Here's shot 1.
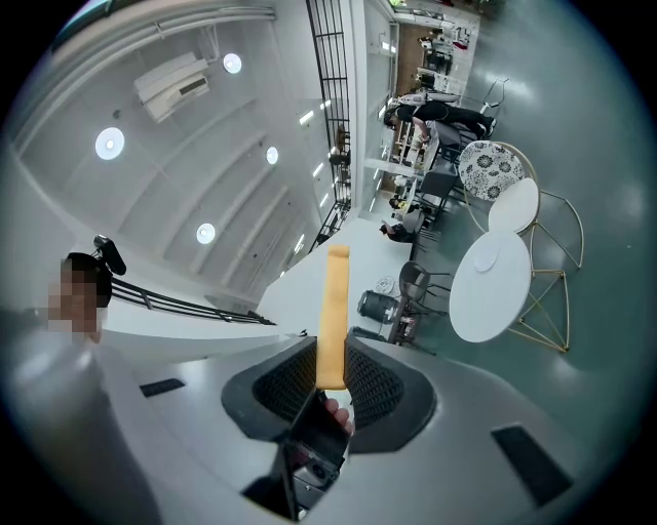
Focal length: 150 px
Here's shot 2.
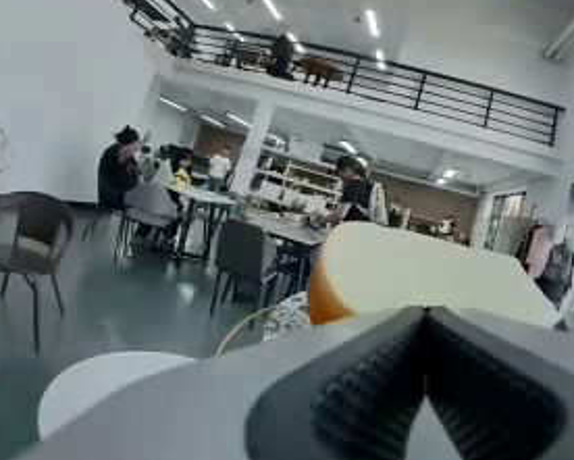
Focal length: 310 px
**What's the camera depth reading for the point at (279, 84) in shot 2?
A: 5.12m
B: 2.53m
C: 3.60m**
A

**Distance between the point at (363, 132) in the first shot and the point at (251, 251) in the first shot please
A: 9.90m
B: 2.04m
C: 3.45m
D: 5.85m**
D

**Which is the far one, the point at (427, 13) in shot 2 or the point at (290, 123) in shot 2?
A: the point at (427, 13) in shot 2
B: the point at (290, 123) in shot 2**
B

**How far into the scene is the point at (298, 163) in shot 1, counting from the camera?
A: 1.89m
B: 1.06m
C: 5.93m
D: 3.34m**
C

